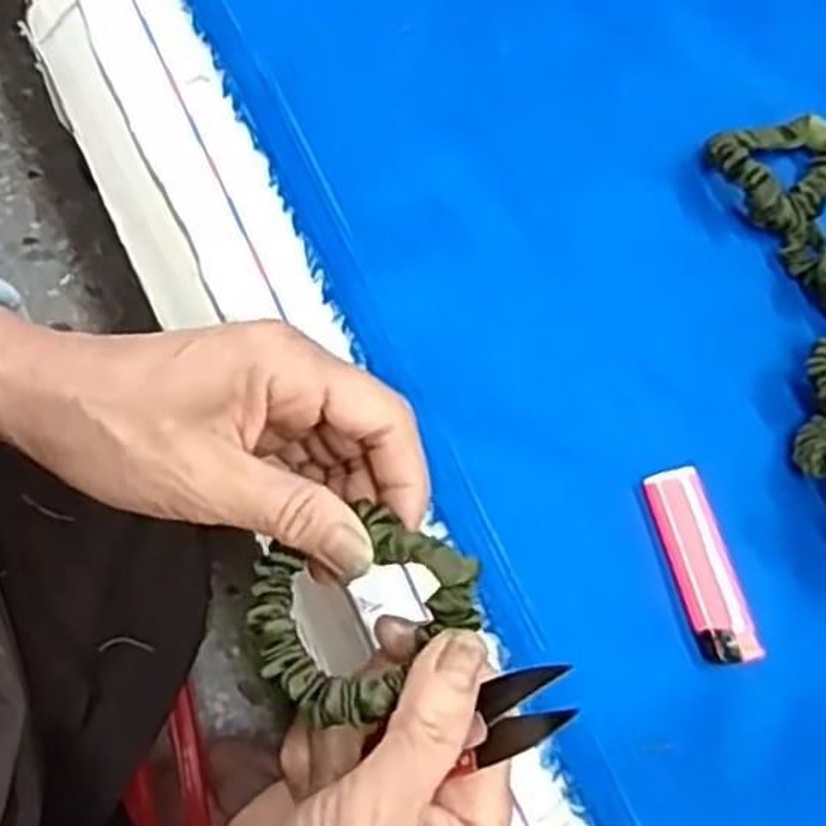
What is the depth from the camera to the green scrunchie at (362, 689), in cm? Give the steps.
Opposite edges: (245, 616), (481, 616)
Real size parallel to the image plane ≈ 6.9 cm
Size in the image = 481 - 245 = 236 px
Focal length ≈ 960 px
Depth = focal length * real size / size in the image = 960 * 6.9 / 236 = 28.1 cm
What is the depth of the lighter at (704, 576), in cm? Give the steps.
Opposite edges: (665, 471), (737, 664)
Real size parallel to the image plane ≈ 8.5 cm
Size in the image = sqrt((737 - 665)^2 + (664 - 471)^2) = 206 px
Depth = focal length * real size / size in the image = 960 * 8.5 / 206 = 39.6 cm
